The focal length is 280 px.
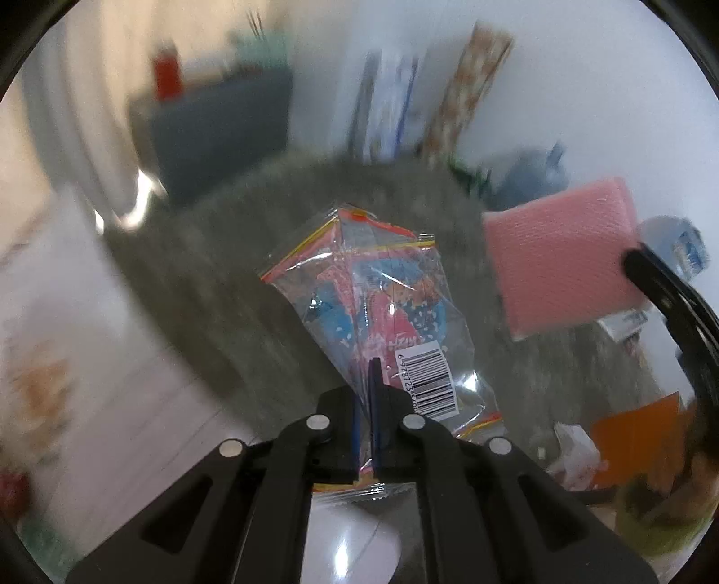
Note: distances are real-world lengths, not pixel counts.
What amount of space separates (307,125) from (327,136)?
0.11 meters

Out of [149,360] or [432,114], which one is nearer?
[149,360]

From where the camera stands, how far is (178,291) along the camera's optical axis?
62.9cm

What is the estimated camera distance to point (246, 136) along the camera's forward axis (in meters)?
0.79

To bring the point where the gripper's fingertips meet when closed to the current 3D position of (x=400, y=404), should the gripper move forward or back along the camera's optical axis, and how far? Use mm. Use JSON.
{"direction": "back", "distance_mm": 39}

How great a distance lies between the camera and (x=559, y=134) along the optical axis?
79.4 centimetres

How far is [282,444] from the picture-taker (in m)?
0.07

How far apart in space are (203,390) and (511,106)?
1.40 metres

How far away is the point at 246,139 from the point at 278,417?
899 mm

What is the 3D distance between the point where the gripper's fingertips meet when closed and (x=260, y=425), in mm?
537

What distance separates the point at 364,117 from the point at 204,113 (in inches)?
24.64

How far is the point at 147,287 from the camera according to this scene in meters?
0.60

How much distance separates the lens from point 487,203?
1.16 m

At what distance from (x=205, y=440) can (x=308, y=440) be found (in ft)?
0.42

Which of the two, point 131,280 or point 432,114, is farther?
point 432,114

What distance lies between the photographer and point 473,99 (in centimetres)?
86.9

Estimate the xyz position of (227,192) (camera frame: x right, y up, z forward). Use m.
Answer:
(-0.461, 0.386, 0.835)

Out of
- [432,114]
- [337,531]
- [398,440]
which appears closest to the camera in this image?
[398,440]

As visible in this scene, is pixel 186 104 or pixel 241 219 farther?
pixel 241 219

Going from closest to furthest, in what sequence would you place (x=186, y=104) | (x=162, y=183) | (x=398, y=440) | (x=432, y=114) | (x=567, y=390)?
(x=398, y=440)
(x=186, y=104)
(x=162, y=183)
(x=567, y=390)
(x=432, y=114)

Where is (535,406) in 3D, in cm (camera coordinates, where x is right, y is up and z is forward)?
(57.8, -34.3, 72.7)

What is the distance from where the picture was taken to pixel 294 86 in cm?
85.5

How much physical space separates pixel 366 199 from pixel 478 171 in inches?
22.49

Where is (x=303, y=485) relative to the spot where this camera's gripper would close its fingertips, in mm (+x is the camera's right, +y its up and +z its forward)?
(-13, -8, -77)

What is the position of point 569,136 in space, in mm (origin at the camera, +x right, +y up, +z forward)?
(908, 717, 765)

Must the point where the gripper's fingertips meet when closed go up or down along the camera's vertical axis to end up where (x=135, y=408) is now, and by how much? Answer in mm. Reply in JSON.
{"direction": "down", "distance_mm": 41}

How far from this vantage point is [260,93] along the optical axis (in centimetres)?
68.0
